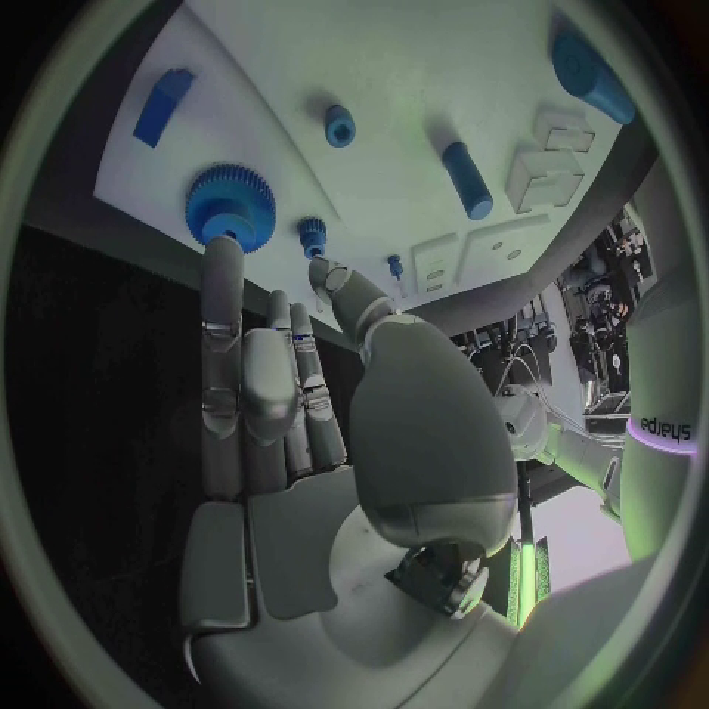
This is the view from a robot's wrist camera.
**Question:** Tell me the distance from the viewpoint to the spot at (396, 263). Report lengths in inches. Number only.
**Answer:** 8.2

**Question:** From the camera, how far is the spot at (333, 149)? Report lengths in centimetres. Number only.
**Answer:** 8.6

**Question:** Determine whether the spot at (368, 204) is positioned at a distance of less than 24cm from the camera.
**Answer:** yes

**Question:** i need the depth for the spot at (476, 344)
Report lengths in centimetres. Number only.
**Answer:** 123.7

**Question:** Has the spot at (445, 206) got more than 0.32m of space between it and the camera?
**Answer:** no

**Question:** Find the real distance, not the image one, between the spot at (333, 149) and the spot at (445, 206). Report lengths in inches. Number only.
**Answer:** 4.5

